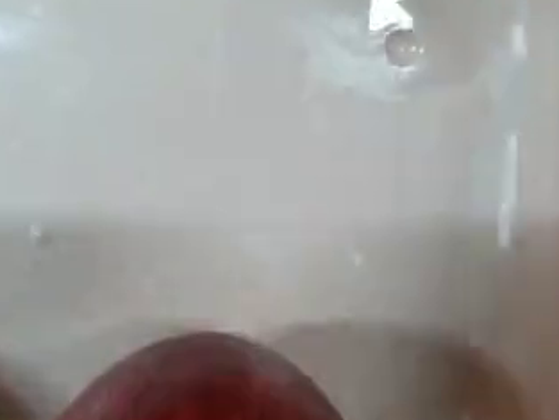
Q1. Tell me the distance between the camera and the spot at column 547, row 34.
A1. From where the picture was taken, the spot at column 547, row 34 is about 20.5 cm away.

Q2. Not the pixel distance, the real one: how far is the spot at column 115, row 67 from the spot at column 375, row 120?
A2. The spot at column 115, row 67 and the spot at column 375, row 120 are 7.8 cm apart.

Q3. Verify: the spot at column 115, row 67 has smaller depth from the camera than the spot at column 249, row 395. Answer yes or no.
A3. no

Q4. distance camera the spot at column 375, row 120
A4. The spot at column 375, row 120 appears at a camera distance of 20.6 cm.

